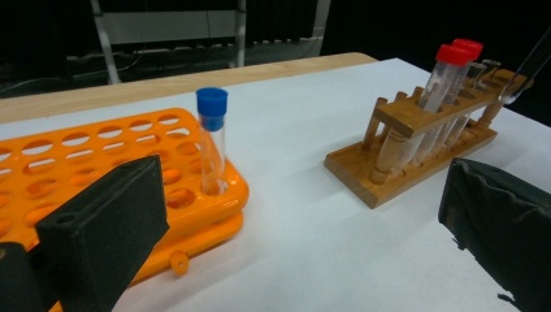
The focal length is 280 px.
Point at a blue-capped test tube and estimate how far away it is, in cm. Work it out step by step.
Position in the image: (211, 95)
Endpoints: (200, 141), (224, 141)
Span in pixels = 224 − 200 = 24 px
True span ≈ 1.3 cm
Depth = focal length × true span / span in pixels = 280 × 1.3 / 24 = 15.2 cm
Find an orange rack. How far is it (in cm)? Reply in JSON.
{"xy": [53, 161], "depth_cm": 18.7}
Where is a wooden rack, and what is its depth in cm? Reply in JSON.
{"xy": [359, 164], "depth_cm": 27.5}
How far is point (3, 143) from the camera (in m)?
0.192
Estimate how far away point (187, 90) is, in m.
0.422
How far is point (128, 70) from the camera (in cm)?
174.6
